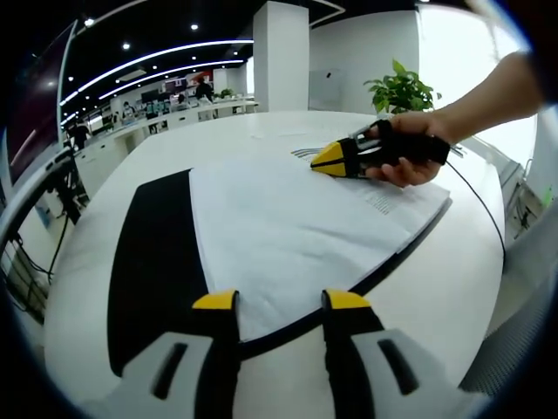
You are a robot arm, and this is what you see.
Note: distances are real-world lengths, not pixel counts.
est. distance the spot at pixel 135,154 to the spot at pixel 259,154	51.0 cm
the spot at pixel 135,154 observed depth	48.5 cm
spatial distance the spot at pixel 330,210 to the spot at pixel 247,168	16.4 cm
Euclidean distance the spot at pixel 256,107 to the spot at pixel 140,180	302.6 cm
depth reading for the spot at pixel 256,107	280.2 cm
the spot at pixel 247,168 distance from lens	29.4 cm
the spot at pixel 330,210 distance from viewpoint	19.5 cm
far object the spot at pixel 259,154 vs the spot at pixel 272,113	The spot at pixel 272,113
